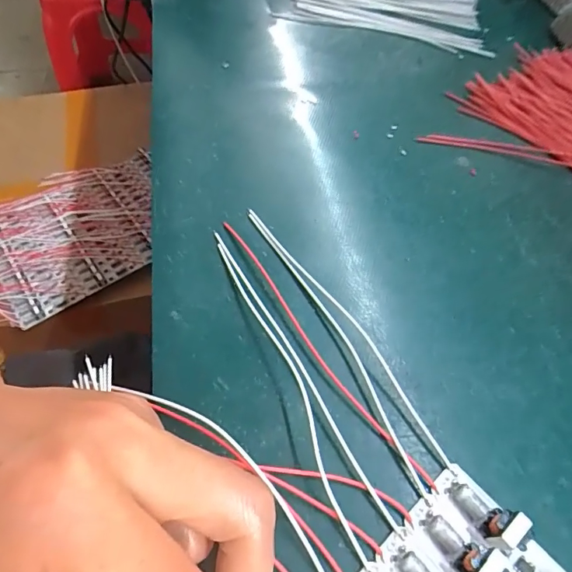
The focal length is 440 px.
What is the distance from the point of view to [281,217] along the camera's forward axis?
8.87 inches

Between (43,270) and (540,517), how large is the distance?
54.0 centimetres

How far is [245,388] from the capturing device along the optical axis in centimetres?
17.8

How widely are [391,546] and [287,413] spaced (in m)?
0.055

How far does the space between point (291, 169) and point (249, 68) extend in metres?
0.097

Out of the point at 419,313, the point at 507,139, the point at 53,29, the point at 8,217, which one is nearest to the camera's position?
the point at 419,313

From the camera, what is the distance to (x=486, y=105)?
0.286 meters

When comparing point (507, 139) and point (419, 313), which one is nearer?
point (419, 313)

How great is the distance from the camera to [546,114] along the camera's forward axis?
28.4 centimetres

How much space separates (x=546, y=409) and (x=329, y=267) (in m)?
0.104

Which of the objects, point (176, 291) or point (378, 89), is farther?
point (378, 89)

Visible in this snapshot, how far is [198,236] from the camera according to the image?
0.213 m

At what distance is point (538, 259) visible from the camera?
223 millimetres

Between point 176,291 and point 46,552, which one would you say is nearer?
point 46,552

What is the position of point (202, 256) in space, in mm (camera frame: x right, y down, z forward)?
(-40, -14, 207)

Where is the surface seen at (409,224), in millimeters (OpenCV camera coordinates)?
(63, -32, 227)

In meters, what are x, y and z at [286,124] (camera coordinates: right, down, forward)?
(0.000, -0.099, 0.267)

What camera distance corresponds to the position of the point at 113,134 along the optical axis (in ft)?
2.342

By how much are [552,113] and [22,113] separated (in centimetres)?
77.0

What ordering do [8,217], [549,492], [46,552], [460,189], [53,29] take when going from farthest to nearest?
1. [53,29]
2. [8,217]
3. [460,189]
4. [549,492]
5. [46,552]

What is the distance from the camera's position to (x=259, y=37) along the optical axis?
0.302 metres

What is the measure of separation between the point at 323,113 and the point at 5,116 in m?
0.700

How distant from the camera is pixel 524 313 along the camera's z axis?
0.207m
